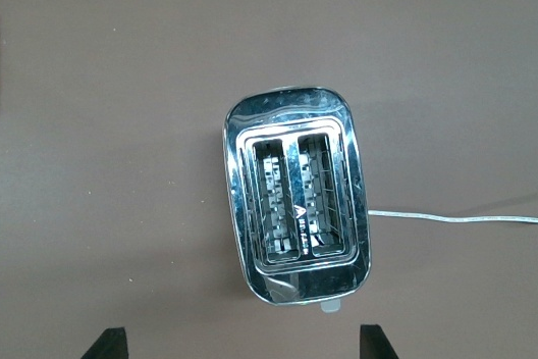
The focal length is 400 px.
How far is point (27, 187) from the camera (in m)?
0.627
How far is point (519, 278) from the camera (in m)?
0.635
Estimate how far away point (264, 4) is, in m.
0.625
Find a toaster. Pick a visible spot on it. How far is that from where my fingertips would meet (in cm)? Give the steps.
Where the fingertips would meet: at (244, 333), depth ≈ 16.4 cm
Toaster: at (300, 198), depth ≈ 44.8 cm
Forward = object depth − fingertip depth = 44.8 − 16.4 = 28.4 cm
Right of the fingertips ≈ 4.4 cm
Down from the fingertips ≈ -4.9 cm
Straight-line distance = √(forward² + right² + down²) = √(28.4² + 4.4² + (-4.9)²) = 29.2 cm
